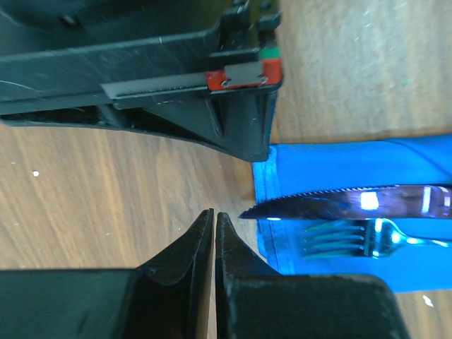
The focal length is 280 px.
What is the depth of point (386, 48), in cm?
13.9
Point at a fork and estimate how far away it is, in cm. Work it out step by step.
Pixel: (372, 238)
Opposite edges: (304, 238), (427, 238)
Apparent size = 427 - 304 = 123 px
Real size: about 6.6 cm
Depth = focal length * real size / apparent size = 280 * 6.6 / 123 = 15.0 cm
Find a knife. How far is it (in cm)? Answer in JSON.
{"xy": [396, 200], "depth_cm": 14.4}
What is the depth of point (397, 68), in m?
0.141
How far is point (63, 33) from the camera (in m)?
0.064
